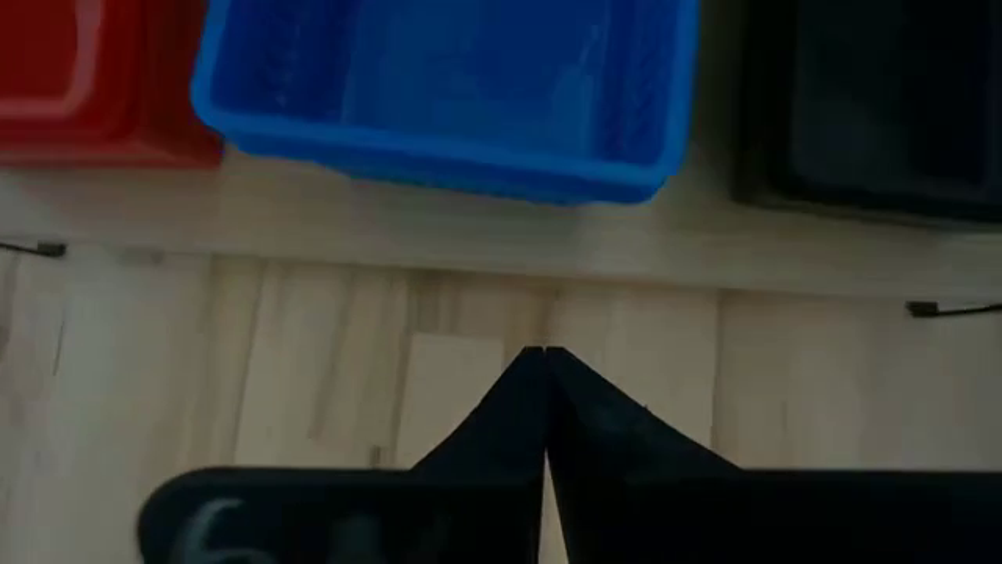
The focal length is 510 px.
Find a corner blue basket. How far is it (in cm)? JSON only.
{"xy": [517, 99], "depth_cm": 18.6}
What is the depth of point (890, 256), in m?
0.182
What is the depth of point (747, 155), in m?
0.164
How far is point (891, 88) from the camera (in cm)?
18.2
